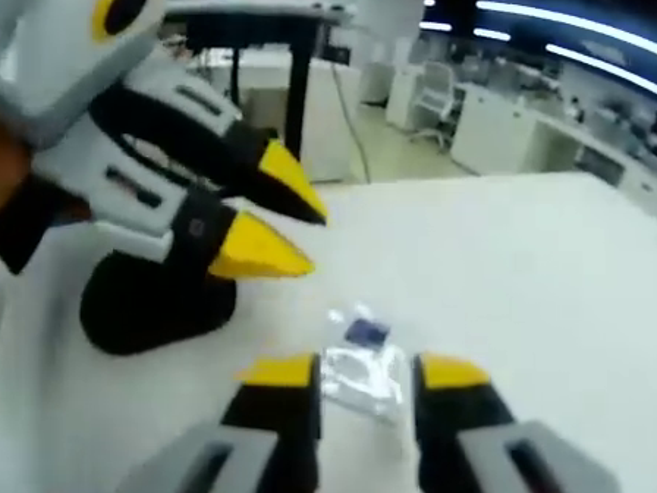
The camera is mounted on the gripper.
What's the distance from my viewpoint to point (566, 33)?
273.8cm, roughly.
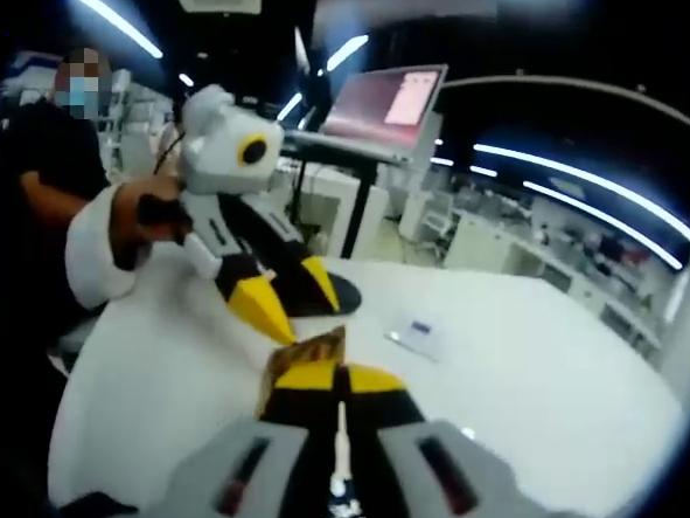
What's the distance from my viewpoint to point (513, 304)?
41.5cm, roughly.
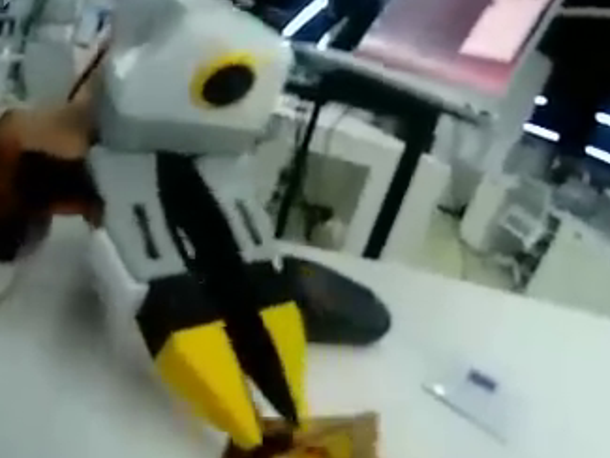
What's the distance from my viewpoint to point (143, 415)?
14.9cm, roughly.
